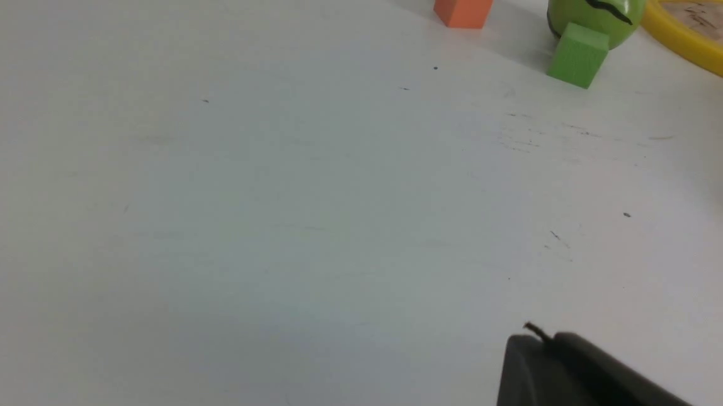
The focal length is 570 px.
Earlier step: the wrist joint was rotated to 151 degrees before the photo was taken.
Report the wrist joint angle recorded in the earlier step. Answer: The wrist joint was rotated to 151 degrees.
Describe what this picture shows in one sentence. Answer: A mostly empty, scuffed pale tabletop has an orange block, a green block, a rounded green object and part of a yellow-rimmed item along the top edge, with a dark gripper part at the lower right.
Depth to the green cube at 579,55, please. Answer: 459 millimetres
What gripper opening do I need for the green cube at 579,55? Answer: 39 millimetres
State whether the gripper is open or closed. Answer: Can't tell from this view
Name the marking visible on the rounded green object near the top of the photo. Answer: Dark stripes
